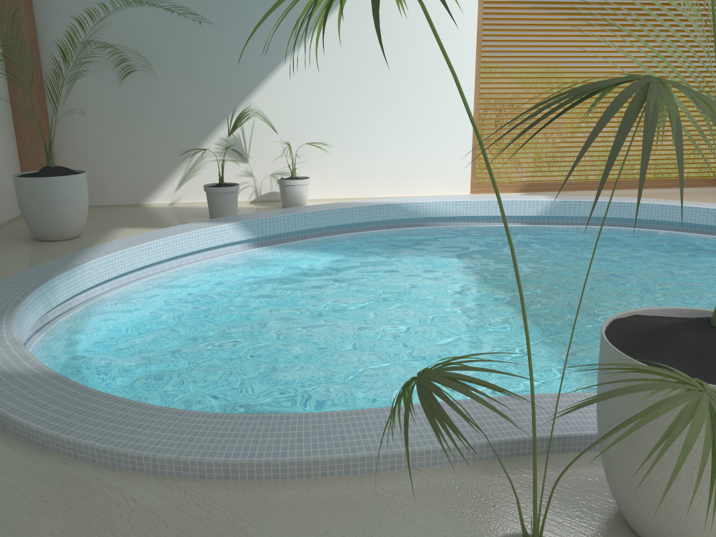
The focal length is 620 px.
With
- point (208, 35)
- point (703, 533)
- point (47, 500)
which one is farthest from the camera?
point (208, 35)

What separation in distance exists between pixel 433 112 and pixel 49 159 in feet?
15.4

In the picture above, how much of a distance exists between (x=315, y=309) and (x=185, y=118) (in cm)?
414

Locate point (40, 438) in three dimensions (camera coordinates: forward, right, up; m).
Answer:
(2.51, -1.29, -0.69)

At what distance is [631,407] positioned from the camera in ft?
5.84

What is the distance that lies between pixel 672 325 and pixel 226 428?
168 cm

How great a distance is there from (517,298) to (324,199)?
12.7 ft

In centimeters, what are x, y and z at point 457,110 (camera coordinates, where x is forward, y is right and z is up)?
(828, 133, 211)

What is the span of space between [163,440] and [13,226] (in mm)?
5446

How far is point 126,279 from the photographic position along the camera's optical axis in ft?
18.4

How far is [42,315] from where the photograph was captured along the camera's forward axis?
440 centimetres

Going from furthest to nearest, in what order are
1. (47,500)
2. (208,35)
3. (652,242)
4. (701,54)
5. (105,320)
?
1. (701,54)
2. (208,35)
3. (652,242)
4. (105,320)
5. (47,500)

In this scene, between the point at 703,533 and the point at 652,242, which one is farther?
the point at 652,242

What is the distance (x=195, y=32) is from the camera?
24.9 ft

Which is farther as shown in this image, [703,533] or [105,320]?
[105,320]

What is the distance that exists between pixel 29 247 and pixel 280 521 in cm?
485

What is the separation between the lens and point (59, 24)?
7.38m

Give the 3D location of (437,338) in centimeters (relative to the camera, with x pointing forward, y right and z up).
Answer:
(429, 55, -49)

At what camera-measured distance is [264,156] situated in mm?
8108

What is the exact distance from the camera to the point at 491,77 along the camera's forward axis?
8.69 m

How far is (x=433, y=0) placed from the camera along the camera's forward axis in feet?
25.8

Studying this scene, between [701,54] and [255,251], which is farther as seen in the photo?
[701,54]

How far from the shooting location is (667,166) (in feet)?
45.9
